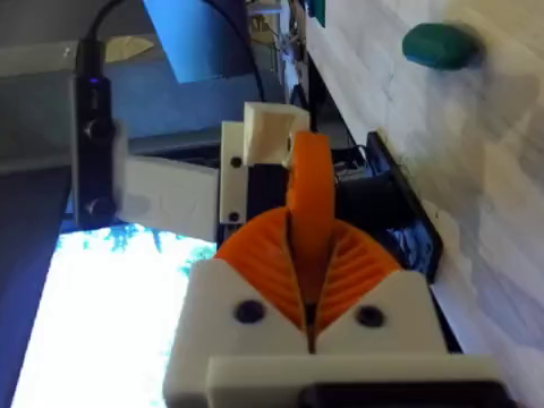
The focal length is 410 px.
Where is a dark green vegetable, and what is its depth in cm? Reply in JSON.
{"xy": [440, 45], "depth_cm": 29.6}
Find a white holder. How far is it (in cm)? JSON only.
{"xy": [266, 130], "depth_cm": 27.5}
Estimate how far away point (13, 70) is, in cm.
368.9
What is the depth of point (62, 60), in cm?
385.8
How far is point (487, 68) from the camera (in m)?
0.289
